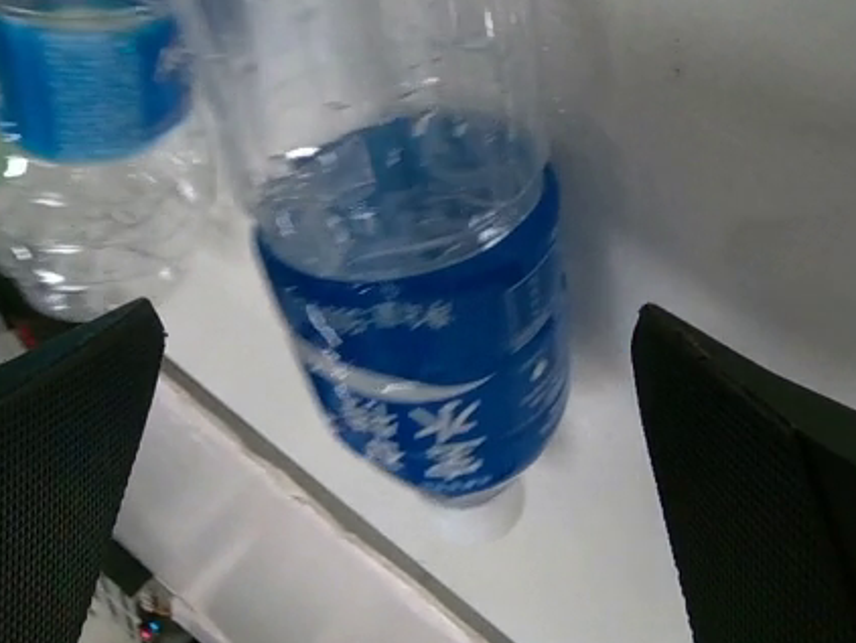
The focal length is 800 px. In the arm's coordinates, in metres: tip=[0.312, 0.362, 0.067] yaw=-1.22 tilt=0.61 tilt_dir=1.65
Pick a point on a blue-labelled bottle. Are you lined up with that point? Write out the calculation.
Blue-labelled bottle: at (92, 145)
Where the gripper would land if lowered straight down: (395, 315)
Offset right in the image ≈ -0.098 m
Offset up in the image ≈ -0.005 m (as if seen from straight overhead; perspective puts the point's pixel above the landing spot)
Image right, in the arm's axes = (cos(yaw), sin(yaw)) = (cos(-1.22), sin(-1.22)) = (0.344, -0.939)
Image up, in the arm's axes = (-sin(yaw), cos(yaw)) = (0.939, 0.344)
Move = offset right × image right + offset up × image up = -0.098 × (0.344, -0.939) + (-0.005) × (0.939, 0.344) = (-0.038, 0.090) m
Goal = tip + move = (0.312, 0.362) + (-0.038, 0.090) = (0.274, 0.452) m
Distance to move = √((-0.038)² + 0.090²) = 0.098 m
Lined up (within 0.02 m)? 0.098 ≥ 0.02, so no
